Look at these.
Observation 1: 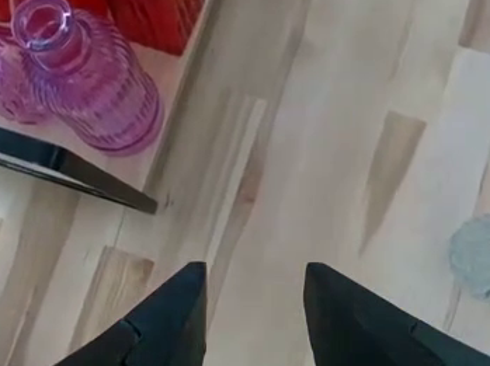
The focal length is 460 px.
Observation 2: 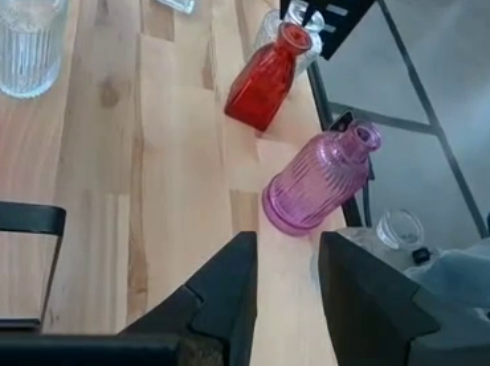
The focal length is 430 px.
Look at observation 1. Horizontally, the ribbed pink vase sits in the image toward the left.
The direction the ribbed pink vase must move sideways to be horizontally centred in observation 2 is left.
